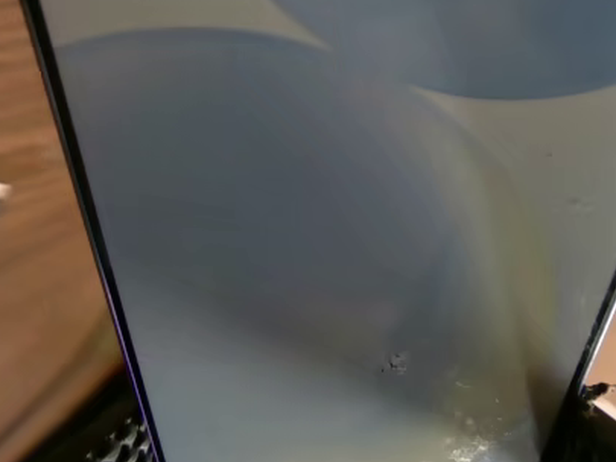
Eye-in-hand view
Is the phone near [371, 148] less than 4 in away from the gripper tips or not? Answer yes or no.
Yes.
